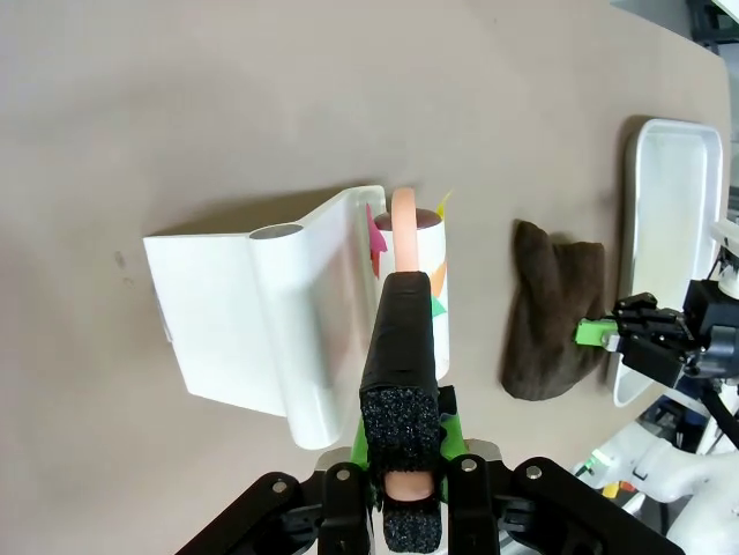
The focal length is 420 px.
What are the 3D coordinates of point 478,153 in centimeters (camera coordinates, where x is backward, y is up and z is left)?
(-29.1, 9.6, -8.0)

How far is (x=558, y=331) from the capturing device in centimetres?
34.8

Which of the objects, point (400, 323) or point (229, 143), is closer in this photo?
point (400, 323)

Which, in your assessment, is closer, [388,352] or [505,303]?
[388,352]

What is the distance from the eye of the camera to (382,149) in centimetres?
25.9

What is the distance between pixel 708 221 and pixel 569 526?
662 mm

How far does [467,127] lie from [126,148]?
0.734 feet

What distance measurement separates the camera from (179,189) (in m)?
0.213

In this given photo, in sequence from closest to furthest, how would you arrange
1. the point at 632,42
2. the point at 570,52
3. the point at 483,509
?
the point at 483,509 < the point at 570,52 < the point at 632,42

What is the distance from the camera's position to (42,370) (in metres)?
0.200

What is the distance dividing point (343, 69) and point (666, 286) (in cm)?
53.0

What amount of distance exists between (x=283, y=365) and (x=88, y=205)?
0.142 metres

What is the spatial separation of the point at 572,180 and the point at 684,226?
11.86 inches

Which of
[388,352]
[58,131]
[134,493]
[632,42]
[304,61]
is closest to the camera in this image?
[388,352]

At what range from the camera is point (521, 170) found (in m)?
0.314

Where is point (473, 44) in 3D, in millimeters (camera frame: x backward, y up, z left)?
(-264, 173, -76)

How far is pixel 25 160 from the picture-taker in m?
0.166

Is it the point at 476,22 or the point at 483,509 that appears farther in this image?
the point at 476,22

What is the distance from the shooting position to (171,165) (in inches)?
8.16

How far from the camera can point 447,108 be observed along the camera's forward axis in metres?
0.270

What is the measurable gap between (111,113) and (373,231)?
6.25 inches

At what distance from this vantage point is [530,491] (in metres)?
0.090

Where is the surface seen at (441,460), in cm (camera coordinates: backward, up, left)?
(-10.8, -4.9, -2.0)
